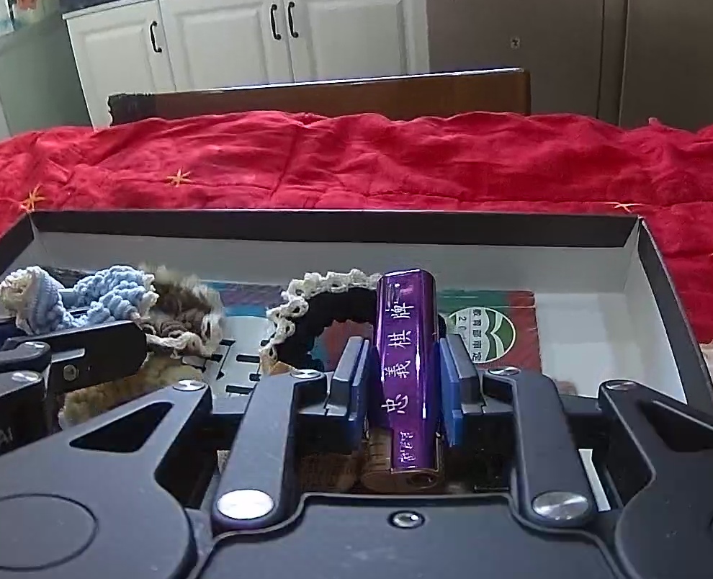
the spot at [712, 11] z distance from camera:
34.6 inches
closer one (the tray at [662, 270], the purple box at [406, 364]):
the purple box
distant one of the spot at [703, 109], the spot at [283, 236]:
the spot at [703, 109]
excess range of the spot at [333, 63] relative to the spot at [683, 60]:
22.6 inches
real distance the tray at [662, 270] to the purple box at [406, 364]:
4.4 inches
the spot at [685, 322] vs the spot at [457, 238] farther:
the spot at [457, 238]
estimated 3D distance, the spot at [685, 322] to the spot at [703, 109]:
47.1 inches
